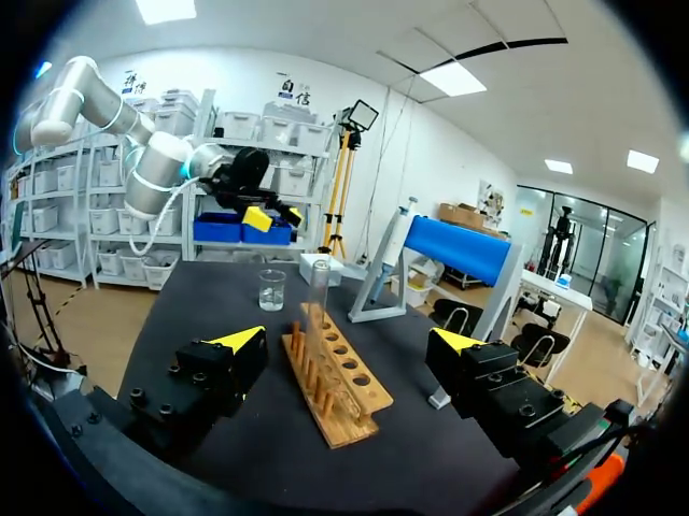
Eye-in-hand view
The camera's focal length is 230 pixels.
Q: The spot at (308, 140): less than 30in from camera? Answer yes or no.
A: No.
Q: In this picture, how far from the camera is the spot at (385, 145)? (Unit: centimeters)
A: 268.4cm.
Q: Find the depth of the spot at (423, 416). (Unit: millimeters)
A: 261mm.
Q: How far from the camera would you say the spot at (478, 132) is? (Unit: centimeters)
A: 311.5cm.
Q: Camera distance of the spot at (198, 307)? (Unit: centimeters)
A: 42.9cm.
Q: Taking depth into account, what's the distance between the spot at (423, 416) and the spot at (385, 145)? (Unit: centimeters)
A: 292.8cm.
